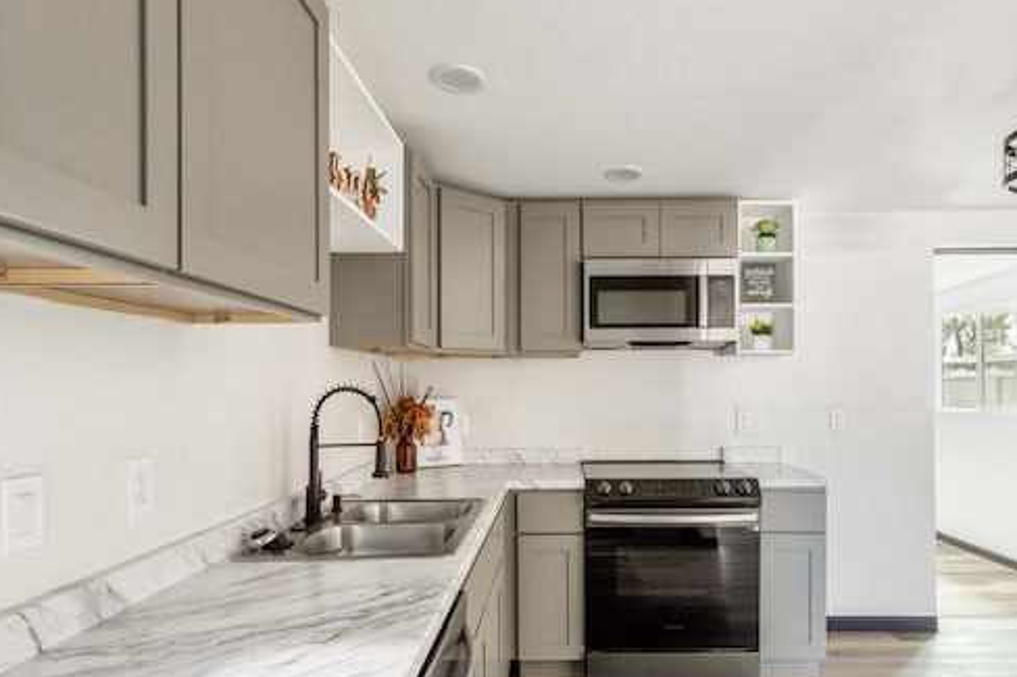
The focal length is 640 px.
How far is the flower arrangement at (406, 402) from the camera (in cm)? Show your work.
Opposite edges: (399, 364), (411, 440)
True size ≈ 35.1 cm
Size in the image = √((411 - 399)² + (440 - 364)²) = 77 px
Depth = focal length · true size / size in the image = 640 · 35.1 / 77 = 291.7 cm
